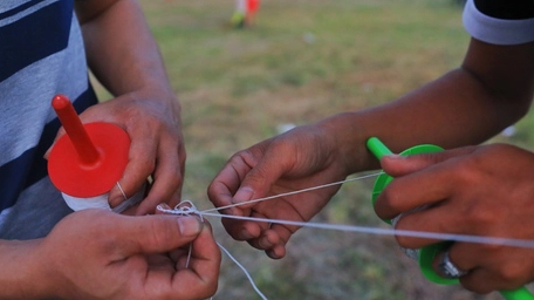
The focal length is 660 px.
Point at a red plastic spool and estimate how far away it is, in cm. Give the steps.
Position in the image: (86, 154)
Edges: (66, 96), (98, 195)
Apparent size = sqrt((98 - 66)**2 + (195 - 96)**2) = 104 px
Real size ~ 6.8 cm
Depth = focal length * real size / apparent size = 660 * 6.8 / 104 = 43.2 cm
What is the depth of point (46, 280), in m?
0.39
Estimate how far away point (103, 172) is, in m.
0.43
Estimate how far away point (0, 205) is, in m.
0.47
